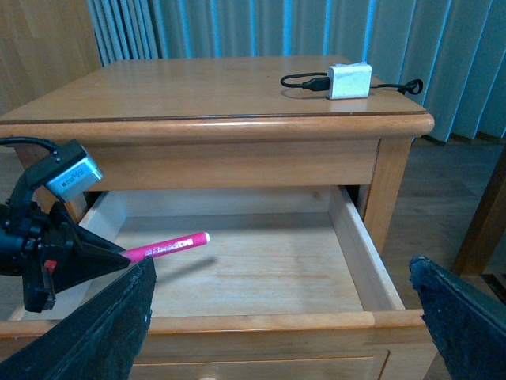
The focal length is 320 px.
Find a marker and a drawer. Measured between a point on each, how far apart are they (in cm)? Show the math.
Marker: pixel (167, 248), depth ≈ 35.1 cm
Drawer: pixel (238, 321), depth ≈ 23.1 cm
Offset in the image plane ≈ 9.1 cm
Depth offset = 35.1 - 23.1 = 12.0 cm
Straight-line distance = √(offset in the image plane² + depth offset²) = √(9.1² + 12.0²) = 15.1 cm
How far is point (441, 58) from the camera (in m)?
1.517
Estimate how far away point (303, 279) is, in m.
0.398
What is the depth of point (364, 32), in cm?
131.3
